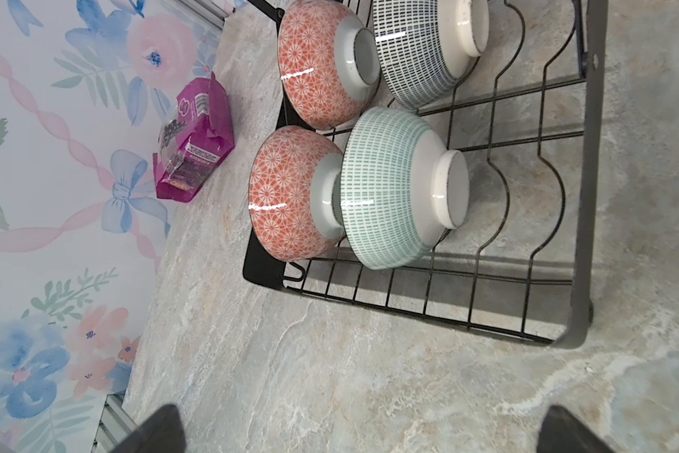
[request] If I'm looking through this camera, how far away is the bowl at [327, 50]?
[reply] 0.335m
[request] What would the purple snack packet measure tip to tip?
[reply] 0.196m
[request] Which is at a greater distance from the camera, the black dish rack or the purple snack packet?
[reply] The purple snack packet
